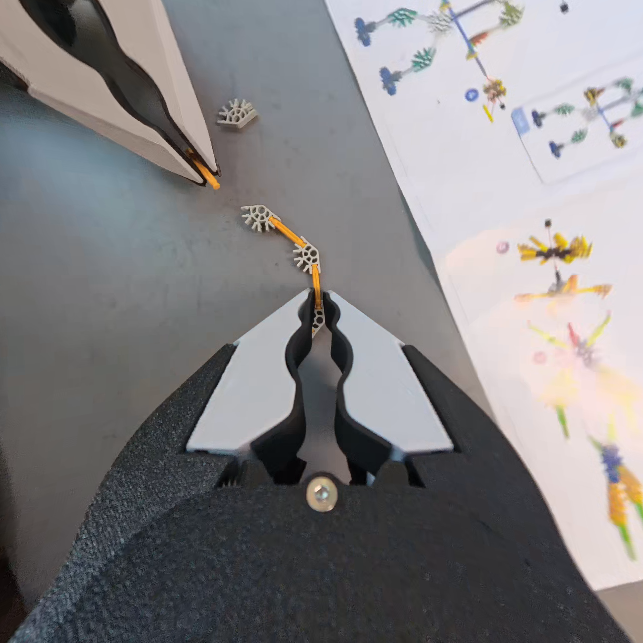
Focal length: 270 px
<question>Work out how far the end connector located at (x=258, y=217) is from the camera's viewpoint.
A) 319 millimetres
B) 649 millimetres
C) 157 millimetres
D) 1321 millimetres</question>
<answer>C) 157 millimetres</answer>
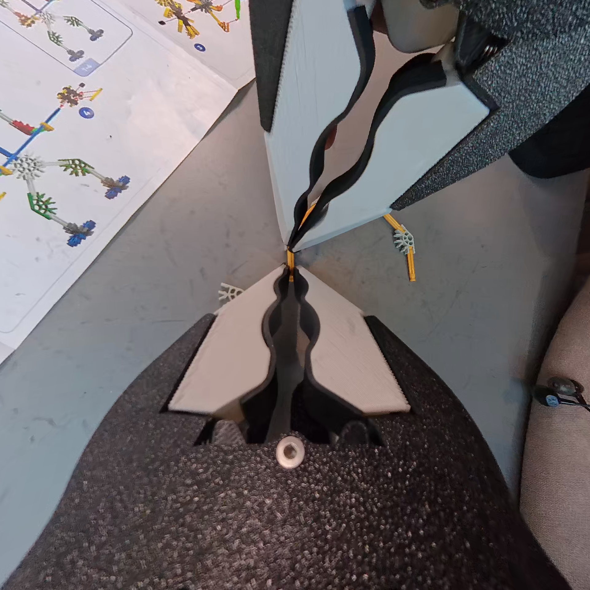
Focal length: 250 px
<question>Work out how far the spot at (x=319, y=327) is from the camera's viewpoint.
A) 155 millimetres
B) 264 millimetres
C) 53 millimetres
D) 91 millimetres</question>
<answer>D) 91 millimetres</answer>
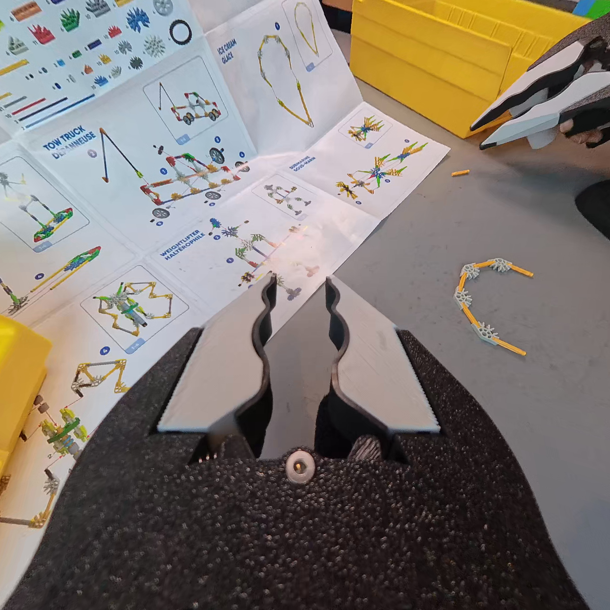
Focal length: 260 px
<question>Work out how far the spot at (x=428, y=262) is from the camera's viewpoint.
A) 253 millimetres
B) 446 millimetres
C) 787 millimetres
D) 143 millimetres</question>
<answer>A) 253 millimetres</answer>
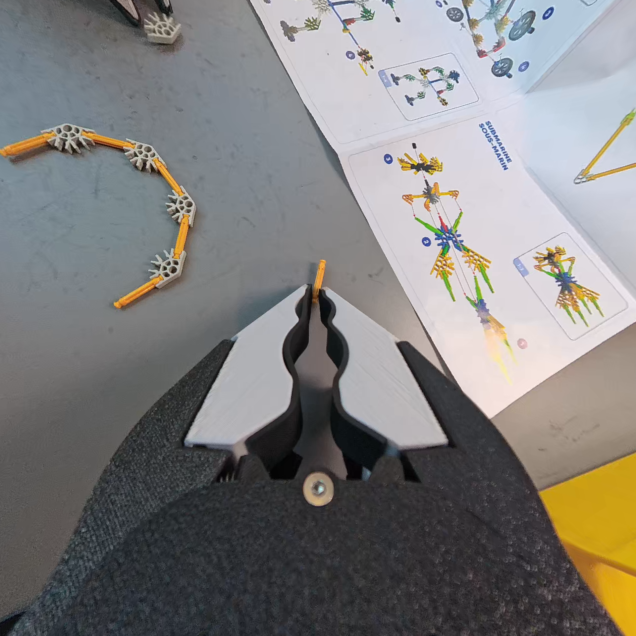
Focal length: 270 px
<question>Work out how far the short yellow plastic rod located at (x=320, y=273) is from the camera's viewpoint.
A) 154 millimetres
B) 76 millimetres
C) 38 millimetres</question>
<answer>A) 154 millimetres</answer>
